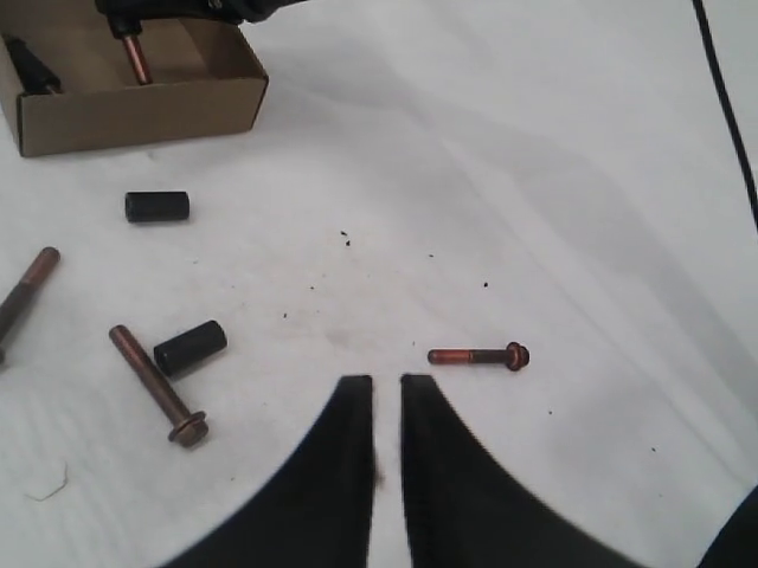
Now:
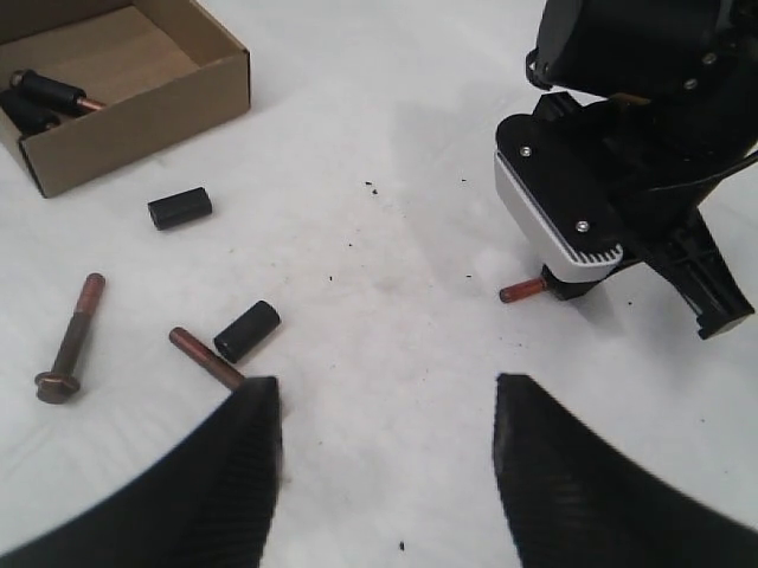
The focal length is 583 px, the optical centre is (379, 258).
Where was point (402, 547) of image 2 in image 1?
out of view
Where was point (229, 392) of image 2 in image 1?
[156, 405]
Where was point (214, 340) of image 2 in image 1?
[155, 348]
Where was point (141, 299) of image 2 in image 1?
[91, 286]
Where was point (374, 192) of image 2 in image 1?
[347, 243]
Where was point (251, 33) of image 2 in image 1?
[270, 60]
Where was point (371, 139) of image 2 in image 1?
[357, 192]
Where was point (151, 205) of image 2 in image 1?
[129, 195]
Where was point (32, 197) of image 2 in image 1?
[9, 151]
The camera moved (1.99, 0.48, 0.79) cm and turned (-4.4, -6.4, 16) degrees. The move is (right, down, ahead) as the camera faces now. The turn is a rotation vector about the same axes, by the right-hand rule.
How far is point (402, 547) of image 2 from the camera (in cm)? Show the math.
In image 1: out of view, so can't triangulate
Depth by eye ≈ 27.5 cm
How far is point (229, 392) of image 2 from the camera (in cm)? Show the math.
In image 1: (156, 405)
Lens distortion: small
With the camera's turn undone = (156, 405) rotated by (4.4, 6.4, -16) degrees = (271, 399)
Shift in x = 271 - 229 = 42 px
Pixels from centre = 271 - 379 = -108 px
Depth = (focal length × move right - pixels from centre × move ahead) / shift = (583 × 1.99 - (-108) × 0.79) / 42 = (1160.17 - (-85.32)) / 42 = 1245.49 / 42 = 29.7 cm
